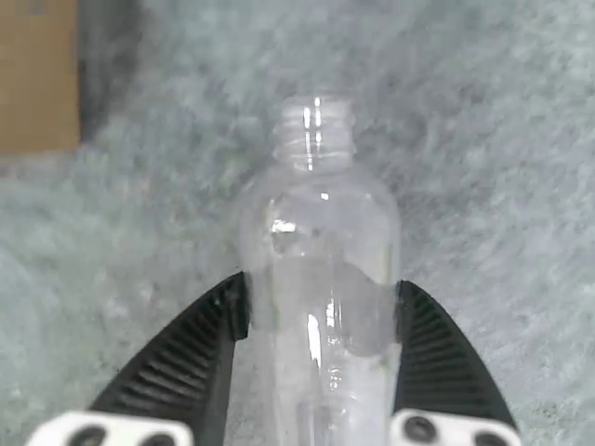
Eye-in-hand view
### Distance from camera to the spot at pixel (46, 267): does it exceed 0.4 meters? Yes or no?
no

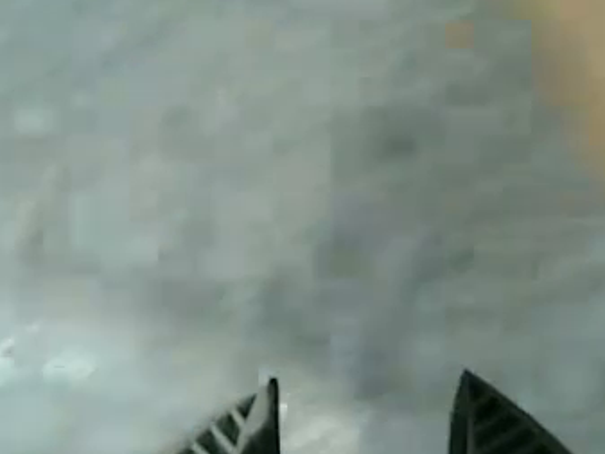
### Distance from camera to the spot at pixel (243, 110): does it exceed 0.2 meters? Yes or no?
yes

